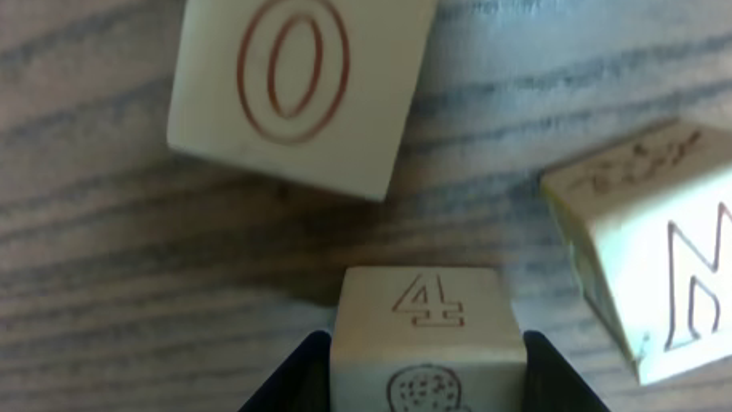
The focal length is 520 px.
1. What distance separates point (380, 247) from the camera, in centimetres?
10.6 centimetres
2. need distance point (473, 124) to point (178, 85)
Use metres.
0.053 metres
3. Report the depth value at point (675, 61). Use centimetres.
9.0 centimetres
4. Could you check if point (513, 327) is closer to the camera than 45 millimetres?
no
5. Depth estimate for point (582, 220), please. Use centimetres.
7.5 centimetres
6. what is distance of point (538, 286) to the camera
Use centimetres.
10.7 centimetres
